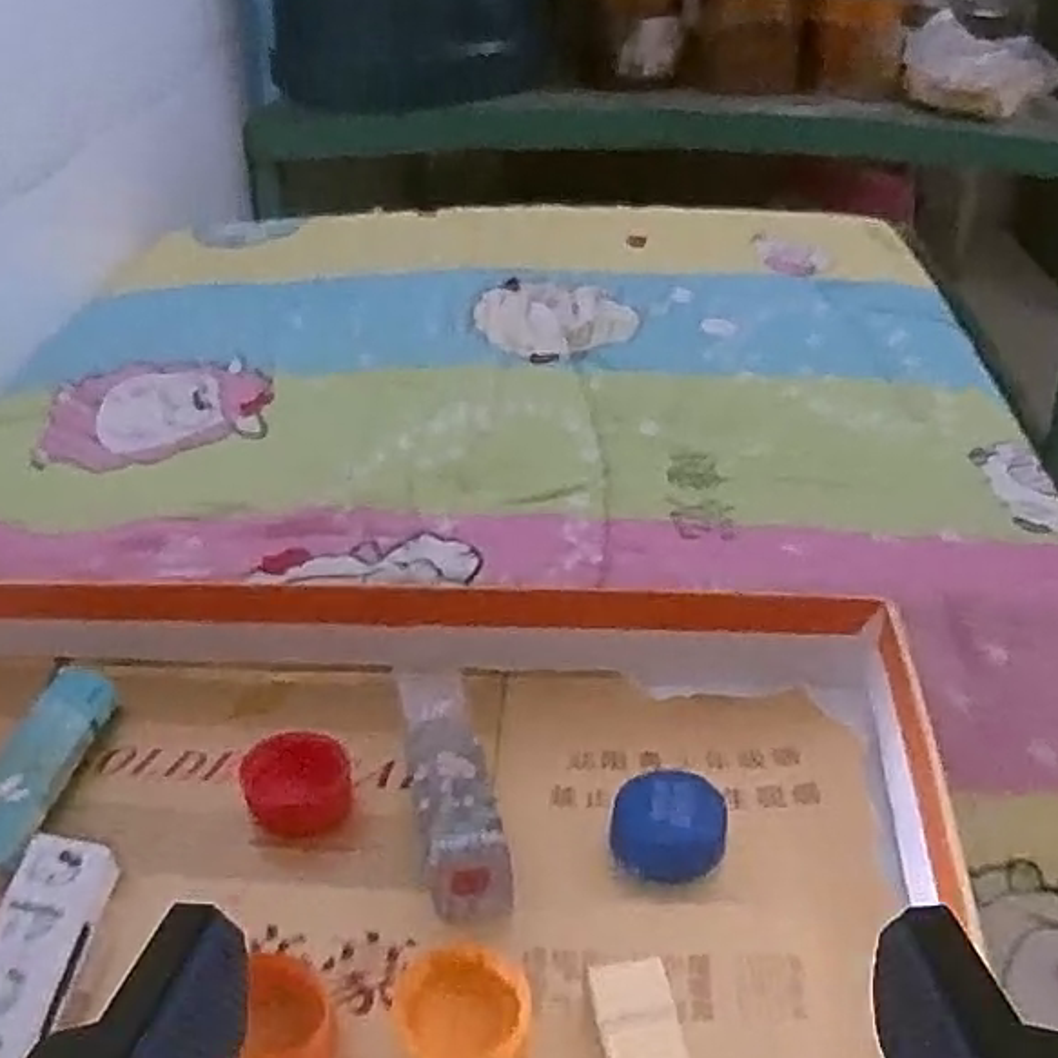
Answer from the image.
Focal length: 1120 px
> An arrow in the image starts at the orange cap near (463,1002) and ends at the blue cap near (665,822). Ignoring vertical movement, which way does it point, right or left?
right
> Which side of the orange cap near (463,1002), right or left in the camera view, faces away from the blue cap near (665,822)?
left
